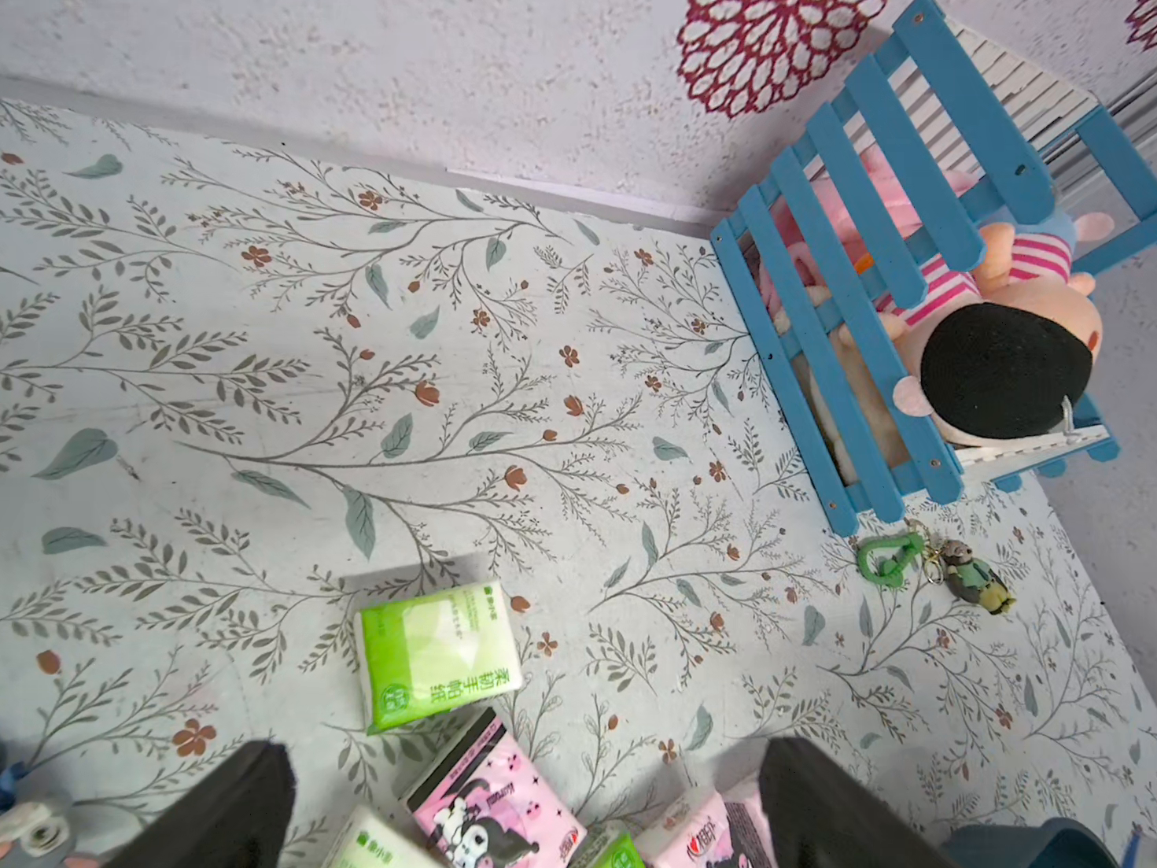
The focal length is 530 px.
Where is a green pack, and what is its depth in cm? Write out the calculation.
Pixel: (438, 654)
Endpoints: (361, 673), (512, 634)
Span in pixels = √((512 − 361)² + (673 − 634)²) = 156 px
Real span ≈ 7.4 cm
Depth = focal length × real span ÷ span in pixels = 530 × 7.4 ÷ 156 = 25.1 cm
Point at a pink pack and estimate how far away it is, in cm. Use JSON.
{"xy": [485, 808], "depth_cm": 24.7}
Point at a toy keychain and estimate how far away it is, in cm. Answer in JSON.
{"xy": [952, 565], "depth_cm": 47.8}
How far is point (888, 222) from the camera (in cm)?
39.0
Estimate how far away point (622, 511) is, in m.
0.367
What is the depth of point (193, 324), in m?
0.299
